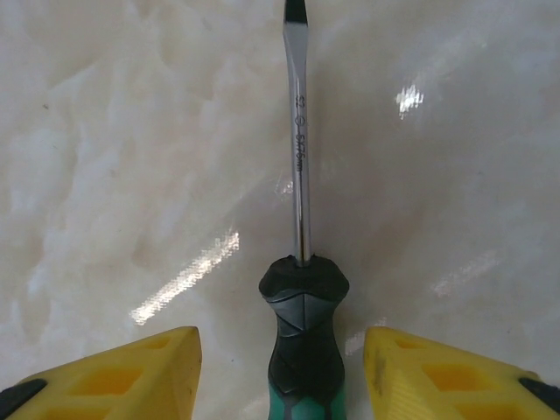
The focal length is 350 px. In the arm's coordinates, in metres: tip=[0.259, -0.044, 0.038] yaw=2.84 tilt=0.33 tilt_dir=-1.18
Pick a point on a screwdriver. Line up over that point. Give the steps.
Screwdriver: at (304, 286)
Where the gripper would land: (288, 328)
Gap right in the picture ~ 0.005 m
Gap up in the picture ~ 0.013 m
Picture right, in the arm's axes = (cos(yaw), sin(yaw)) = (cos(2.84), sin(2.84)) = (-0.955, 0.297)
Picture up, in the arm's axes = (-sin(yaw), cos(yaw)) = (-0.297, -0.955)
Move = gap right * picture right + gap up * picture up = 0.005 * (-0.955, 0.297) + 0.013 * (-0.297, -0.955) = (-0.009, -0.011) m
Target = tip + move = (0.259, -0.044) + (-0.009, -0.011) = (0.250, -0.055) m
Length of the move = sqrt((-0.009)**2 + (-0.011)**2) = 0.014 m
Lined up to begin with (within 0.02 m)? 0.014 < 0.02, so yes
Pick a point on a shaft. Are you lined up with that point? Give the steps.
Shaft: at (294, 30)
Where the gripper would land: (288, 328)
Gap right in the picture ~ 0.000 m
Gap up in the picture ~ 0.086 m
Picture right, in the arm's axes = (cos(yaw), sin(yaw)) = (cos(2.84), sin(2.84)) = (-0.955, 0.297)
Picture up, in the arm's axes = (-sin(yaw), cos(yaw)) = (-0.297, -0.955)
Move = gap right * picture right + gap up * picture up = 0.000 * (-0.955, 0.297) + 0.086 * (-0.297, -0.955) = (-0.026, -0.082) m
Target = tip + move = (0.259, -0.044) + (-0.026, -0.082) = (0.233, -0.126) m
Length of the move = sqrt((-0.026)**2 + (-0.082)**2) = 0.086 m
Lined up (within 0.02 m)? 0.086 >= 0.02, so no
